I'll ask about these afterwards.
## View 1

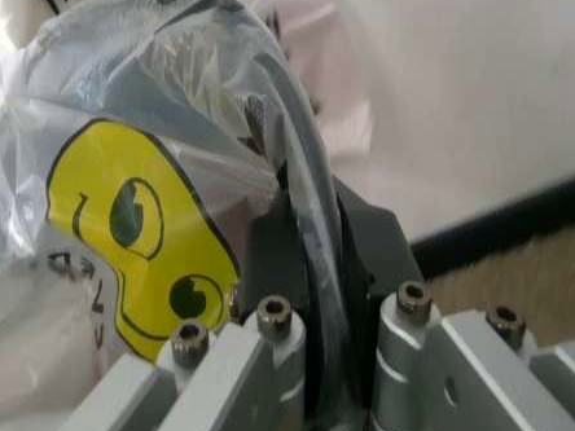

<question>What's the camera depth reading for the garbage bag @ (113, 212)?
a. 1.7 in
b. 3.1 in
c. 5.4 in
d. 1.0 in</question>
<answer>c.</answer>
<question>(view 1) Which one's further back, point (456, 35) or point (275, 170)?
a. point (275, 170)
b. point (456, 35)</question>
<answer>b.</answer>
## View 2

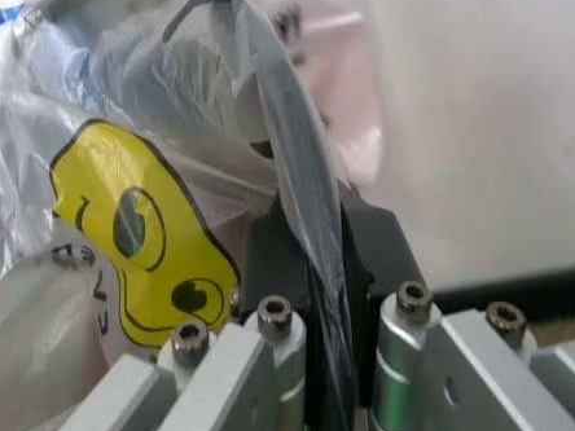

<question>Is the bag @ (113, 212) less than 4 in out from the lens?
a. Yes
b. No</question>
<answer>b.</answer>
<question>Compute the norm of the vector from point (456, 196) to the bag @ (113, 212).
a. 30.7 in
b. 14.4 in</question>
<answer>b.</answer>
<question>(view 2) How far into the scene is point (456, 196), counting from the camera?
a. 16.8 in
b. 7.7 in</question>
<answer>a.</answer>
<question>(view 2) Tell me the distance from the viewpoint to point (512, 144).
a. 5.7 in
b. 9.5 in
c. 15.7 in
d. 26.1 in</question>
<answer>c.</answer>
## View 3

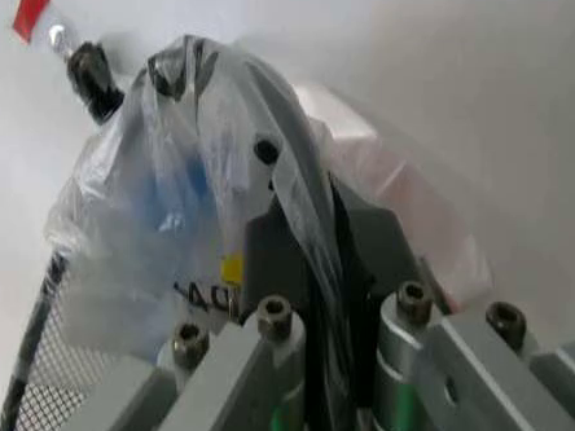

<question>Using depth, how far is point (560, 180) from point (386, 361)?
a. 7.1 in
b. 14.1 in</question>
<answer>b.</answer>
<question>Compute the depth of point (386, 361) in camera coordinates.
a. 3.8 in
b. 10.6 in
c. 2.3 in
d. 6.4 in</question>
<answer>a.</answer>
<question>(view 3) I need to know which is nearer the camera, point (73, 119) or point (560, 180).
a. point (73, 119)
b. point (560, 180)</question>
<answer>b.</answer>
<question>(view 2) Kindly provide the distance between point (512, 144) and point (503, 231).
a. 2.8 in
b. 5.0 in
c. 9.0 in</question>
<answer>a.</answer>
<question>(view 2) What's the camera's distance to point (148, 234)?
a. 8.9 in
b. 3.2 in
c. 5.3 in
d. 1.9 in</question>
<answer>c.</answer>
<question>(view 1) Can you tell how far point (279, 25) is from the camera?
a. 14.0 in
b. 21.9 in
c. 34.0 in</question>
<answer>a.</answer>
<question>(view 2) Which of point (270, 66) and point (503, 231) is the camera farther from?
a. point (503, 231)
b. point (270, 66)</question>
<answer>a.</answer>
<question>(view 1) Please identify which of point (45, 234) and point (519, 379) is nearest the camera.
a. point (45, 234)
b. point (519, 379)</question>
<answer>b.</answer>
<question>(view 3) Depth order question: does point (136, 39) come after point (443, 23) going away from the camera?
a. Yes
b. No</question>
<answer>a.</answer>
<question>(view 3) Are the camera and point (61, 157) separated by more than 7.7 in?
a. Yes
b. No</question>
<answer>a.</answer>
